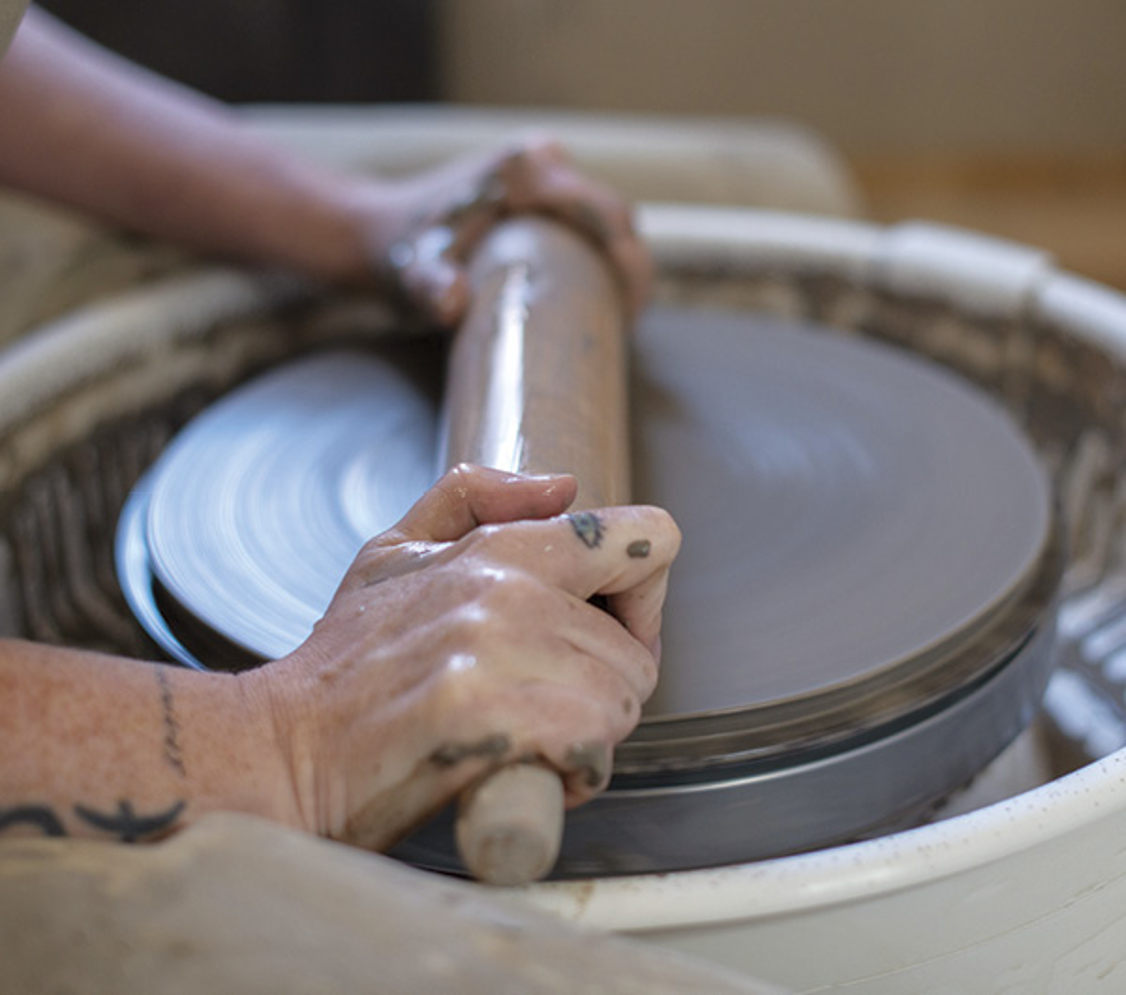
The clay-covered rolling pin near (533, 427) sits 65.3 centimeters from the camera.
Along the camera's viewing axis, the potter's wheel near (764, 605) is 68.7 centimeters out.
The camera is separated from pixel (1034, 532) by 72.8 centimeters.
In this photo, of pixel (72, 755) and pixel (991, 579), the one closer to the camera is pixel (72, 755).
